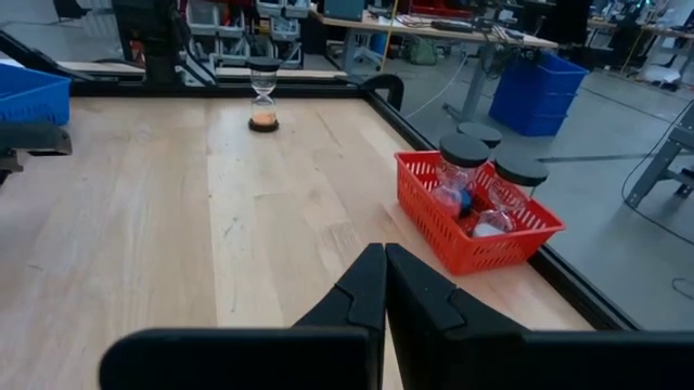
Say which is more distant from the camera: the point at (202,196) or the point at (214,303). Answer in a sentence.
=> The more distant is the point at (202,196).
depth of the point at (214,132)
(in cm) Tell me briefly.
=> Maybe 50.5 centimeters.
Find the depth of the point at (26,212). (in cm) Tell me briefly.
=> About 32.5 centimeters.
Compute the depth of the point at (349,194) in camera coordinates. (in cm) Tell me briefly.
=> Maybe 41.9 centimeters.
